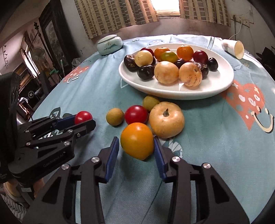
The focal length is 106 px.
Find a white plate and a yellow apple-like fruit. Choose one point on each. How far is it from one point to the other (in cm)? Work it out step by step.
White plate: at (221, 81), depth ≈ 14.8 cm
Yellow apple-like fruit: at (166, 119), depth ≈ 11.4 cm
Difference in the image plane ≈ 14.9 cm
Depth difference = 14.8 − 11.4 = 3.4 cm
Distance = √(difference in the image plane² + depth difference²) = √(14.9² + 3.4²) = 15.3 cm
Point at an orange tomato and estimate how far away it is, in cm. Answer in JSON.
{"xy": [136, 140], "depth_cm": 10.4}
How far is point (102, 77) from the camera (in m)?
0.28
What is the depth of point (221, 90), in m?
0.11
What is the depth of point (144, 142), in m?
0.10
